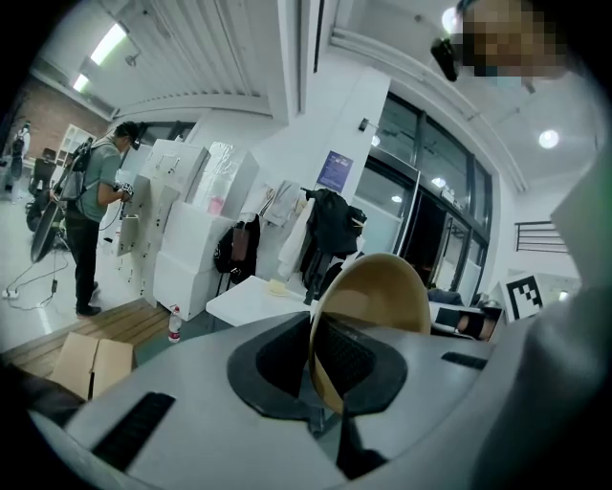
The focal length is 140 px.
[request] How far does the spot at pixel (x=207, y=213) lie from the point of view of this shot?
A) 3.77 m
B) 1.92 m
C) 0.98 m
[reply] C
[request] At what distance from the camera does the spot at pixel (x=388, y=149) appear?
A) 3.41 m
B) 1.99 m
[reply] B
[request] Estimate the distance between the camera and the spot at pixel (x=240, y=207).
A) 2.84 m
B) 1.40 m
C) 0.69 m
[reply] B
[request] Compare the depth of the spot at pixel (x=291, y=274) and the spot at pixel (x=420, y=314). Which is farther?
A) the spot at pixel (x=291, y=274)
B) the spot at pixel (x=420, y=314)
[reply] A
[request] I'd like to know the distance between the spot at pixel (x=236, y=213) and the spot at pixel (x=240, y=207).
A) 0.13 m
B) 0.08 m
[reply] B
